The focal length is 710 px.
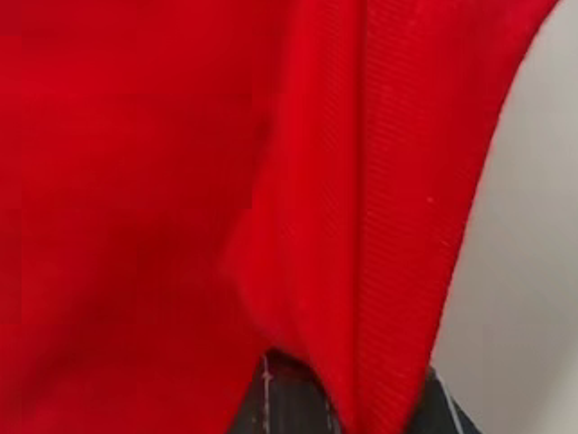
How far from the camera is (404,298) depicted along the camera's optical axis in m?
0.069

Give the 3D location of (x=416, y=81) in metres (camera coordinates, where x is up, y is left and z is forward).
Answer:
(0.013, -0.012, 0.071)

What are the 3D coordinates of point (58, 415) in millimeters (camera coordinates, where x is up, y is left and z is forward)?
(-41, 48, 143)

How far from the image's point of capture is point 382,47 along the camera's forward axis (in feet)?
0.236

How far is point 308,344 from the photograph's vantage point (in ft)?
0.235

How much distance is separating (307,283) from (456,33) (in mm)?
29

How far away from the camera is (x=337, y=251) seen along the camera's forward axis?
7.2cm

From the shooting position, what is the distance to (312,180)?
7.9 cm

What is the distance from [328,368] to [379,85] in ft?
0.092

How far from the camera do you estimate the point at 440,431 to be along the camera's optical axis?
0.066 meters

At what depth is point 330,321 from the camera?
71mm

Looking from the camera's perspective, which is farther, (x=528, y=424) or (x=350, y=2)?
(x=528, y=424)

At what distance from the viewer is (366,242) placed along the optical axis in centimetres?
7.1

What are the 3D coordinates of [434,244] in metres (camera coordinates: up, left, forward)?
(-0.003, -0.014, 0.070)

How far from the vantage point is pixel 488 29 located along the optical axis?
73mm

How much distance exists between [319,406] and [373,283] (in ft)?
0.043
